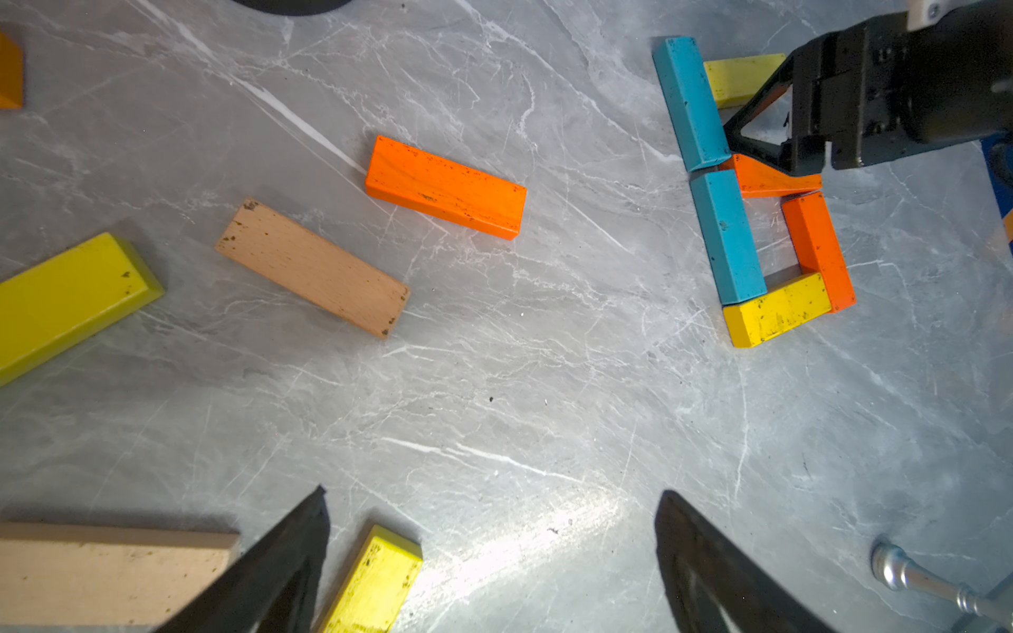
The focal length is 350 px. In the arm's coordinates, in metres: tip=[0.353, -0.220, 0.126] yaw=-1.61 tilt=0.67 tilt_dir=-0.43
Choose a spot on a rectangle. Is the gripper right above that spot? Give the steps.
Rectangle: pixel (279, 249)
Where the gripper would land: (439, 436)
Gap right in the image: about -0.082 m
Gap up in the image: about 0.089 m
Image right, in the arm's axes = (cos(yaw), sin(yaw)) = (cos(-1.61), sin(-1.61)) = (-0.039, -0.999)
Image up, in the arm's axes = (-sin(yaw), cos(yaw)) = (0.999, -0.039)
Move = gap right * image right + gap up * image up = -0.082 * (-0.039, -0.999) + 0.089 * (0.999, -0.039) = (0.092, 0.078) m
Goal = tip + move = (0.353, -0.220) + (0.092, 0.078) = (0.445, -0.142) m
Distance to move = sqrt(0.092^2 + 0.078^2) = 0.121 m
Lined up (within 0.02 m)? 0.121 >= 0.02, so no
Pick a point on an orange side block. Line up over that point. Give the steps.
Orange side block: pixel (761, 181)
Where the gripper would land: (439, 436)
Gap right in the image: about 0.236 m
Gap up in the image: about 0.165 m
Image right, in the arm's axes = (cos(yaw), sin(yaw)) = (cos(-1.61), sin(-1.61)) = (-0.039, -0.999)
Image up, in the arm's axes = (-sin(yaw), cos(yaw)) = (0.999, -0.039)
Move = gap right * image right + gap up * image up = 0.236 * (-0.039, -0.999) + 0.165 * (0.999, -0.039) = (0.156, -0.242) m
Goal = tip + move = (0.353, -0.220) + (0.156, -0.242) = (0.509, -0.462) m
Distance to move = sqrt(0.156^2 + (-0.242)^2) = 0.288 m
Already lined up (within 0.02 m)? 0.288 >= 0.02, so no
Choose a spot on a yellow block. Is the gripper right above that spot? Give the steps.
Yellow block: pixel (796, 301)
Where the gripper would land: (439, 436)
Gap right in the image: about 0.260 m
Gap up in the image: about 0.080 m
Image right, in the arm's axes = (cos(yaw), sin(yaw)) = (cos(-1.61), sin(-1.61)) = (-0.039, -0.999)
Image up, in the arm's axes = (-sin(yaw), cos(yaw)) = (0.999, -0.039)
Move = gap right * image right + gap up * image up = 0.260 * (-0.039, -0.999) + 0.080 * (0.999, -0.039) = (0.070, -0.263) m
Goal = tip + move = (0.353, -0.220) + (0.070, -0.263) = (0.423, -0.483) m
Distance to move = sqrt(0.070^2 + (-0.263)^2) = 0.272 m
Lined up (within 0.02 m)? 0.272 >= 0.02, so no
